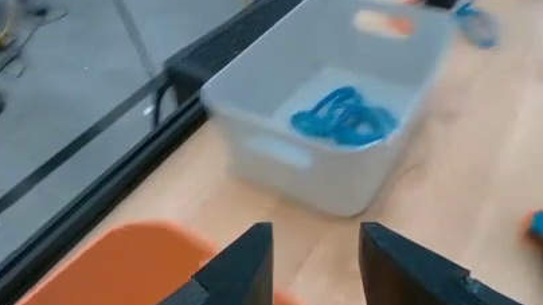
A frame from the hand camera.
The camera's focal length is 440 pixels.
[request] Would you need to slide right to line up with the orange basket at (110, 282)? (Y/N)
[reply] N
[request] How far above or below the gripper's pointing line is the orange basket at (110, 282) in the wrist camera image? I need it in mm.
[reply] down 89 millimetres
